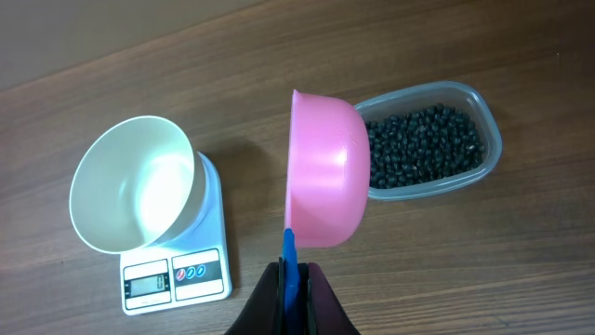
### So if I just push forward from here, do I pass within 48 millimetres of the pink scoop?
yes

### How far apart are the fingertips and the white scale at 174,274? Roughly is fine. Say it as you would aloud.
three hundred forty-eight millimetres

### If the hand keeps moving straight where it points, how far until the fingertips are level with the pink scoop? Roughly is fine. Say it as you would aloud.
twenty-seven millimetres

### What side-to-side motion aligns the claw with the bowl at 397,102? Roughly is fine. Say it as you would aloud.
right one hundred eighteen millimetres

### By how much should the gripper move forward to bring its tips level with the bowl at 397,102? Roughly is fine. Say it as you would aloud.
two hundred seventy-nine millimetres

